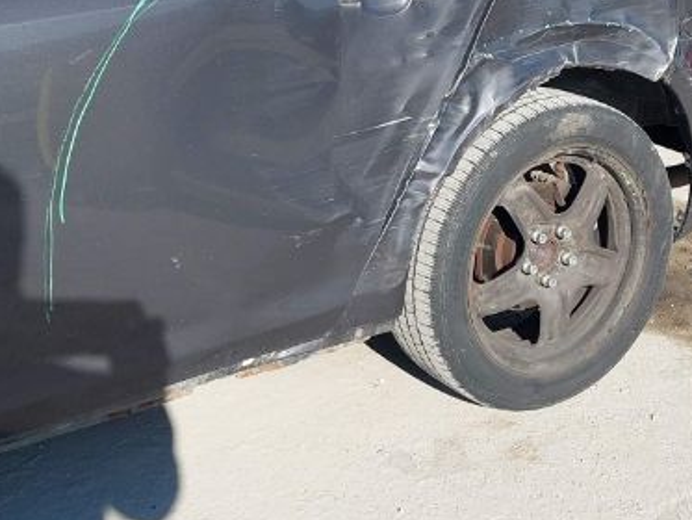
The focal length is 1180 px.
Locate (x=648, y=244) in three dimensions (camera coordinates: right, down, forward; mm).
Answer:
(826, -42, 3179)

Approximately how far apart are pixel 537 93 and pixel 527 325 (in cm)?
71

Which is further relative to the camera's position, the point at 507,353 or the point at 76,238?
the point at 507,353

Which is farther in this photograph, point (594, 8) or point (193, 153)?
point (594, 8)

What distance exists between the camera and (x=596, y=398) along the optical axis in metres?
3.24

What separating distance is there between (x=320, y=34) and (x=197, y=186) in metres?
0.41

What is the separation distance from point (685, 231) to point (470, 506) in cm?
116

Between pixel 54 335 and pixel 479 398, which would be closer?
pixel 54 335

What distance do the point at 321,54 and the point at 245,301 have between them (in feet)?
1.82

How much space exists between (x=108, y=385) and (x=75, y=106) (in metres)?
0.59

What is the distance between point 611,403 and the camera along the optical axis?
3208 millimetres

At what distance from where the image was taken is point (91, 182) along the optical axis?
227 cm

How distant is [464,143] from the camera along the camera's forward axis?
9.12ft

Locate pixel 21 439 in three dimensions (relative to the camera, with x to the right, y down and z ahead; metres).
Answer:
(-0.64, 0.35, 2.42)

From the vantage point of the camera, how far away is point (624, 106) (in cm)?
330

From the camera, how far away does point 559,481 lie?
2.89 metres

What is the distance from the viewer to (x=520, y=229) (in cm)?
300

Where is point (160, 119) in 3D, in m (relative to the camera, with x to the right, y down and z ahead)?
(-0.36, -0.28, 2.31)

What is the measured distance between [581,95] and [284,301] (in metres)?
1.06

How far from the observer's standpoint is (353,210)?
8.73 ft

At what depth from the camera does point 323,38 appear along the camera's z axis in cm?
247
